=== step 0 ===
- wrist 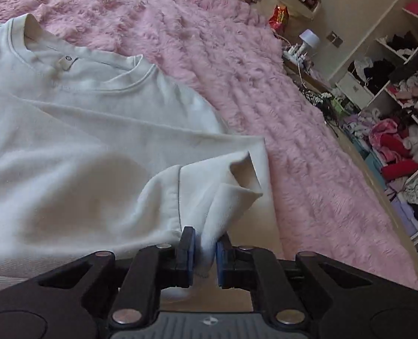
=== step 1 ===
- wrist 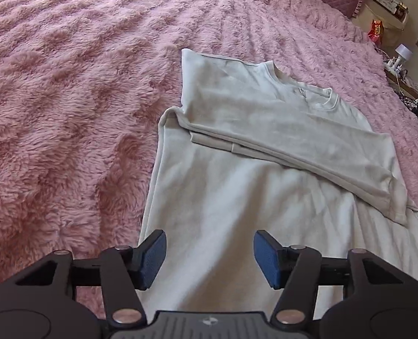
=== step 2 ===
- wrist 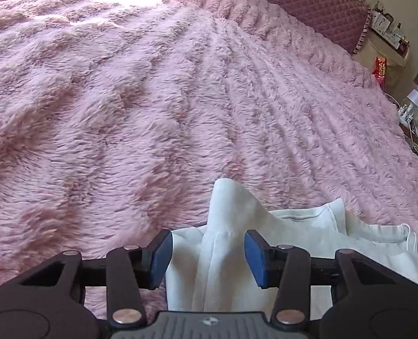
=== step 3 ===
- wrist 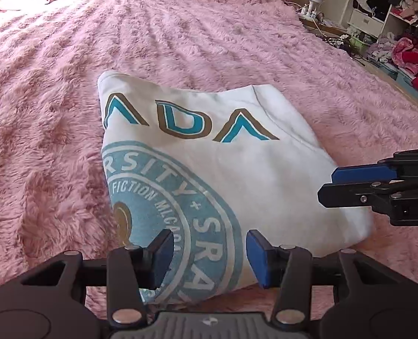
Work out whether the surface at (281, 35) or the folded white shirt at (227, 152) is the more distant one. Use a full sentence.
Of the surface at (281, 35) and the folded white shirt at (227, 152), the one with the larger depth is the surface at (281, 35).
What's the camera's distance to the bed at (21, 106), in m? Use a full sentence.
Along the camera's viewing axis, the bed at (21, 106) is 0.315 m out.
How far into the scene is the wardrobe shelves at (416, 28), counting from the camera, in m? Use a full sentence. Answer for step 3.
Seen from the camera, the wardrobe shelves at (416, 28) lie at a depth of 1.571 m.
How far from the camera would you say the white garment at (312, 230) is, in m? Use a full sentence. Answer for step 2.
The range from the camera to the white garment at (312, 230) is 0.251 m.
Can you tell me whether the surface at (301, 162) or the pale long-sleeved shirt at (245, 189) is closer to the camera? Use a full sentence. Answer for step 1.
Comparing how far the surface at (301, 162) and the pale long-sleeved shirt at (245, 189) are from the camera, the nearer is the pale long-sleeved shirt at (245, 189).
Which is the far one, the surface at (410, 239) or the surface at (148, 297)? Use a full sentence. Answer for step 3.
Between the surface at (410, 239) and the surface at (148, 297), the object deeper in the scene is the surface at (410, 239).
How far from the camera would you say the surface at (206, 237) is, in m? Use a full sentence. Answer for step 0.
The surface at (206, 237) has a depth from the camera of 0.125 m.
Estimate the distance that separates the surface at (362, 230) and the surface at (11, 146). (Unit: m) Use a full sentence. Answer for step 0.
The surface at (11, 146) lies at a distance from the surface at (362, 230) of about 0.401 m.
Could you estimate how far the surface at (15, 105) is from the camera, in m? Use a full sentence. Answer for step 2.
The photo places the surface at (15, 105) at a depth of 0.197 m.
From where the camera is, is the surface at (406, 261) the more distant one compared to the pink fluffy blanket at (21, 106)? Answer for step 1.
Yep.
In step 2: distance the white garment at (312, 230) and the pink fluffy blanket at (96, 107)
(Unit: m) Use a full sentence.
The straight-line distance between the white garment at (312, 230) and the pink fluffy blanket at (96, 107) is 0.241 m.
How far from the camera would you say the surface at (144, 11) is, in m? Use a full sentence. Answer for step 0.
The distance between the lens and the surface at (144, 11) is 0.528 m.
